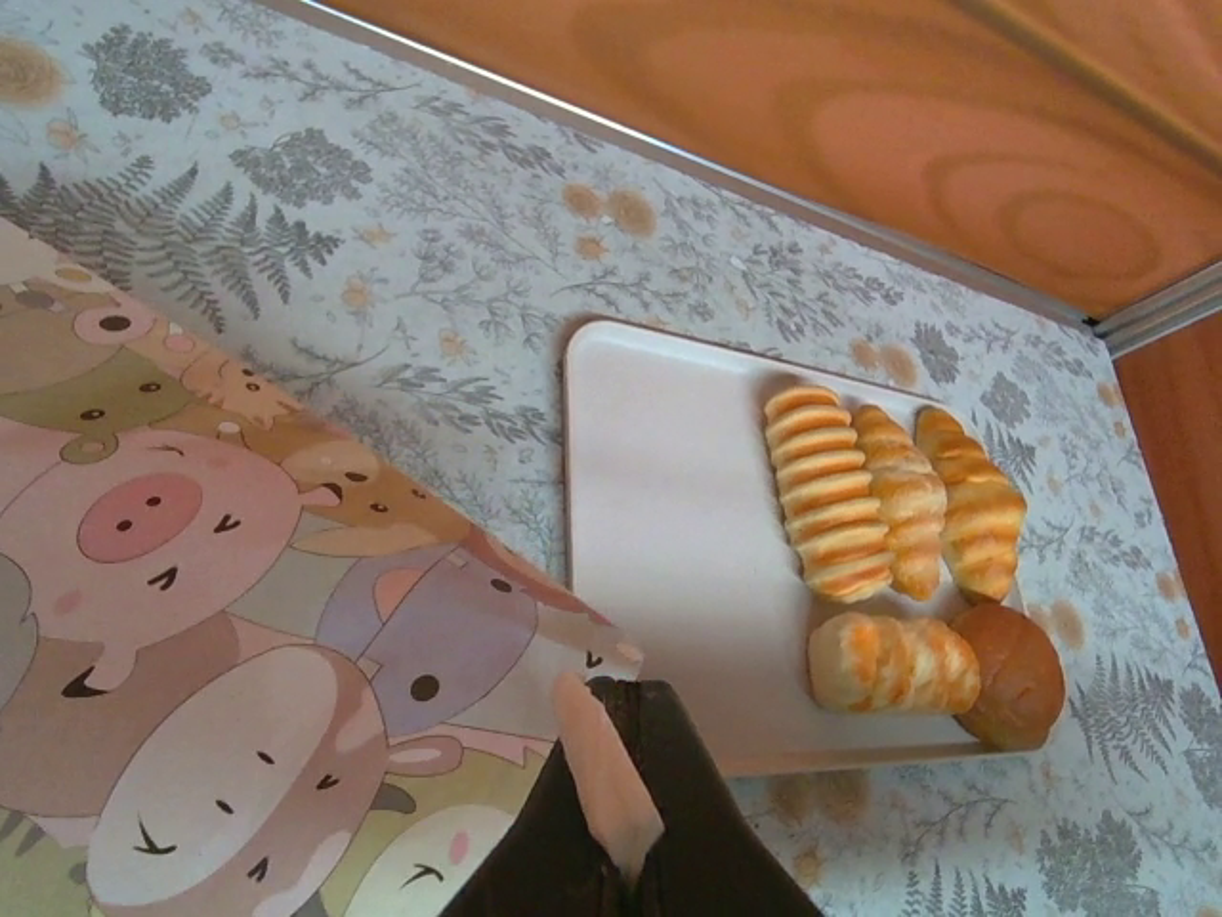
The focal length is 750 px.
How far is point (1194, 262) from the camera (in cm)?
77.6
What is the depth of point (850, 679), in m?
0.43
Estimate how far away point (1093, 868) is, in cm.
51.6
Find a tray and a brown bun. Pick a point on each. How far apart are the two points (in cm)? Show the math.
Tray: pixel (680, 553), depth ≈ 44.6 cm
Brown bun: pixel (1020, 702), depth ≈ 47.6 cm
Offset in the image plane ≈ 24.4 cm
Depth offset = 47.6 - 44.6 = 3.0 cm
Straight-line distance = √(offset in the image plane² + depth offset²) = √(24.4² + 3.0²) = 24.6 cm
